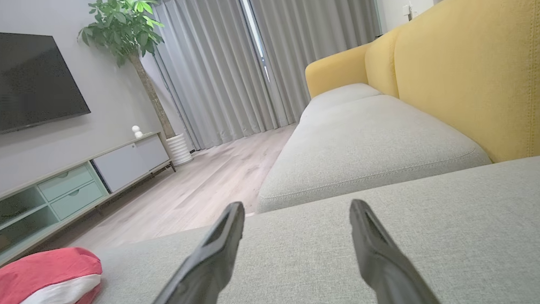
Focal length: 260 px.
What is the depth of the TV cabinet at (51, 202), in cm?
174.6
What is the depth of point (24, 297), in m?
0.314
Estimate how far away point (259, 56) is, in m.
3.480
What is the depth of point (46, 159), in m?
2.108
